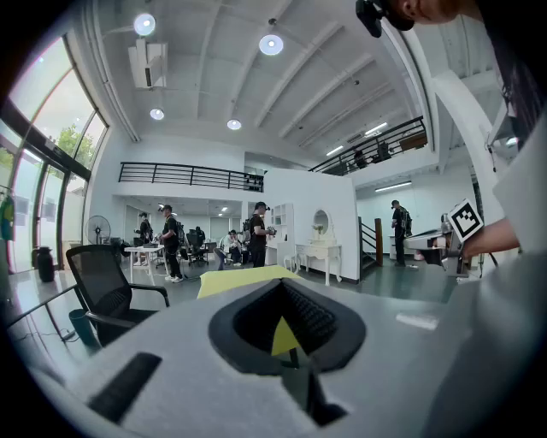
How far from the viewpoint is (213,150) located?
4.69 m

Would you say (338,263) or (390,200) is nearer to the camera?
(338,263)

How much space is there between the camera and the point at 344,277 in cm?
223.9

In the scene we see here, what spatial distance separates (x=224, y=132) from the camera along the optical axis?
4.88 m

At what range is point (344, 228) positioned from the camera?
2333 millimetres

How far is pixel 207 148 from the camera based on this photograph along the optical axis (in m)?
4.56

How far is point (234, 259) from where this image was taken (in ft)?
12.08

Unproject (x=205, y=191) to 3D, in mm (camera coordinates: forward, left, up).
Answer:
(4318, 2637, 928)

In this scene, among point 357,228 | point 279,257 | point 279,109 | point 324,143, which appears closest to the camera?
point 357,228

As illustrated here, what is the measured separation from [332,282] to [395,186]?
350.8cm

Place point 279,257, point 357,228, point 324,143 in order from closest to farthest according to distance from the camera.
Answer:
point 357,228 < point 279,257 < point 324,143

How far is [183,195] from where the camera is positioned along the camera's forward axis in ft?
12.85

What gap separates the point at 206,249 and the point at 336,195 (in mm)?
3999

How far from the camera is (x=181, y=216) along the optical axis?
6863 mm

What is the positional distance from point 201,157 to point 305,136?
17.153 feet

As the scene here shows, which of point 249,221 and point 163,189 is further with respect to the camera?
point 163,189

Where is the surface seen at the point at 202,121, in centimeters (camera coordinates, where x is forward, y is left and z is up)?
(437.7, 323.5, 413.3)

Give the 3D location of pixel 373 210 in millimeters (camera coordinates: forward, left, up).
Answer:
(4136, -3533, 243)

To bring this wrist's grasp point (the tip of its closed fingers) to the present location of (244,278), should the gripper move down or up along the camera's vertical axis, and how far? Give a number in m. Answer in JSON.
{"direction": "down", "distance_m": 0.410}

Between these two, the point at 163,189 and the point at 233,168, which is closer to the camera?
the point at 163,189

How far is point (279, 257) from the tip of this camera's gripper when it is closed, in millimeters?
3370

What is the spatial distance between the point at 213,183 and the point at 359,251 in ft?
16.81

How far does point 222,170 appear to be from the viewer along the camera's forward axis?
186.36 inches

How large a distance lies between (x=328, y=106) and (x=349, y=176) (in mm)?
3464

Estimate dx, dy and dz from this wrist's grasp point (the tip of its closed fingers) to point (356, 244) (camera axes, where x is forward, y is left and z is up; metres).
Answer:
(2.001, -1.420, -0.448)

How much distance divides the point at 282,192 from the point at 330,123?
4.26 m

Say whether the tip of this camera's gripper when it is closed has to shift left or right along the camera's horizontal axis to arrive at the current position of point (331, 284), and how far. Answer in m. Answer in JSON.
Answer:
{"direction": "right", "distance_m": 0.991}
